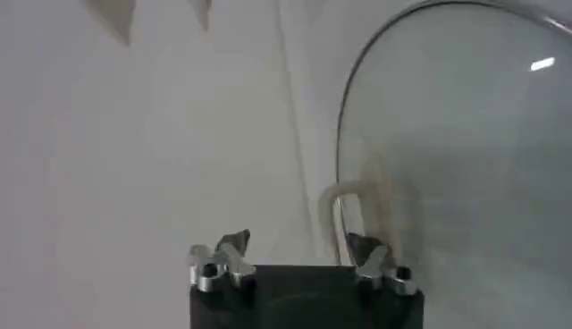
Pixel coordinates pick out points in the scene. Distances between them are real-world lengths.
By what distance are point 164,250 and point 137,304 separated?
91 mm

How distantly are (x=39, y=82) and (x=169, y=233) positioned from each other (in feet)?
0.909

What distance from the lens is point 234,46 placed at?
39.0 centimetres

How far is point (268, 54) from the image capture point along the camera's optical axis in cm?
39.2

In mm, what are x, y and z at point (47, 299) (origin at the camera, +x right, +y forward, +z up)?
(-340, 417, -186)

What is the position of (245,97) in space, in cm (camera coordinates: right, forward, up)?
(-5.6, 39.6, 9.4)

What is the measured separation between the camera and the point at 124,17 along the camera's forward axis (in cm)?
39.4

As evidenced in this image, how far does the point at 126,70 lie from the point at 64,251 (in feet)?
0.895

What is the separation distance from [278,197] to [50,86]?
35.3 cm

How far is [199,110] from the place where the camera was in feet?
1.307

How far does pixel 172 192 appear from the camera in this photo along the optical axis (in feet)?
1.341

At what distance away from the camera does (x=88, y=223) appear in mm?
420

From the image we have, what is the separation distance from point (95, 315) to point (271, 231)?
287 millimetres

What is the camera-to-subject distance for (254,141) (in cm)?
40.0

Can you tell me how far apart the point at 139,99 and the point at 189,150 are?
9.7 cm

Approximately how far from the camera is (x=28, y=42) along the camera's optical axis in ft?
1.327

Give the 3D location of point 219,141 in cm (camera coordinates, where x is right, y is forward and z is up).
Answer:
(-9.2, 40.1, 3.6)

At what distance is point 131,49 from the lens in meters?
0.399
